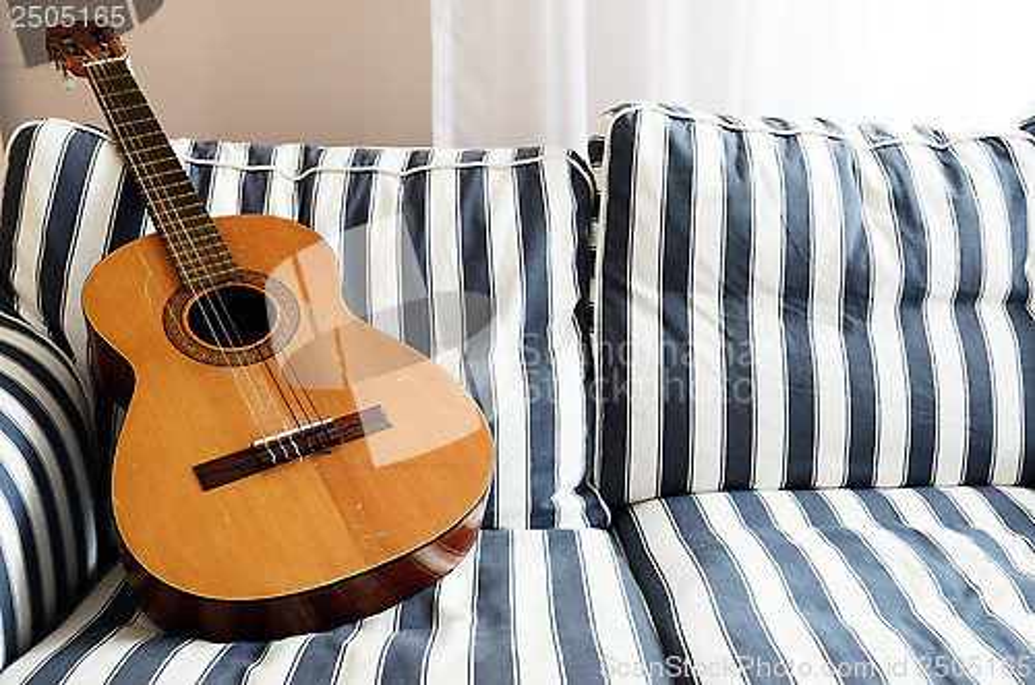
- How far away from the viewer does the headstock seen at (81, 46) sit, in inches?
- 68.9 in
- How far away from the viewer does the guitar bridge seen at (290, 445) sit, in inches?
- 58.4 in
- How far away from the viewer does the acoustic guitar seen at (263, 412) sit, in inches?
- 59.6 in
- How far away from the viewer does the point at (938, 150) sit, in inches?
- 69.9 in
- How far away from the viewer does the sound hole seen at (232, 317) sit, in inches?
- 63.7 in
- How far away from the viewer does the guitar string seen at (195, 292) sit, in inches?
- 62.9 in
